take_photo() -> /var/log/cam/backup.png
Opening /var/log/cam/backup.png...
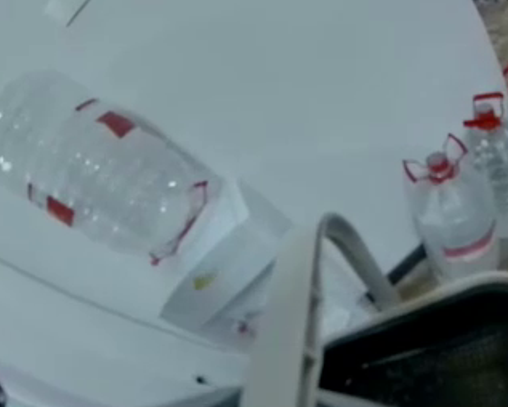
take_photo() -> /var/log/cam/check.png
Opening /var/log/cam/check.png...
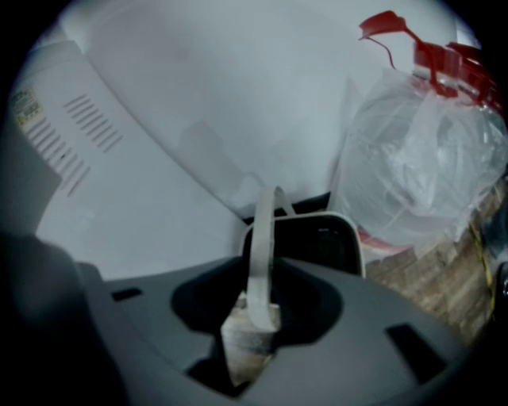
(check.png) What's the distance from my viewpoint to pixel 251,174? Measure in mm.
about 295 mm
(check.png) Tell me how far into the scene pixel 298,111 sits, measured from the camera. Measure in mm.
about 181 mm
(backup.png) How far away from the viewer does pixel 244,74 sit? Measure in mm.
about 599 mm
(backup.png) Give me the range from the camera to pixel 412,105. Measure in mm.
about 662 mm
